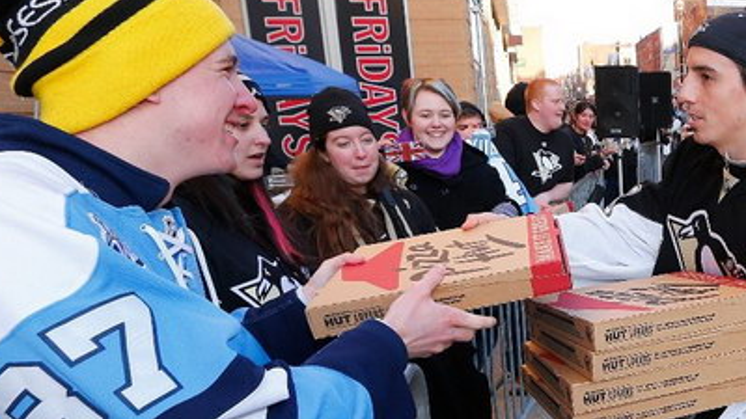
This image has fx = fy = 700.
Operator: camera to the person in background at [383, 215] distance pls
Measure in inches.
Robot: roughly 77.6 in
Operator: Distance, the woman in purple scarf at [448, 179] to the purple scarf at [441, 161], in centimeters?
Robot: roughly 7.4 cm
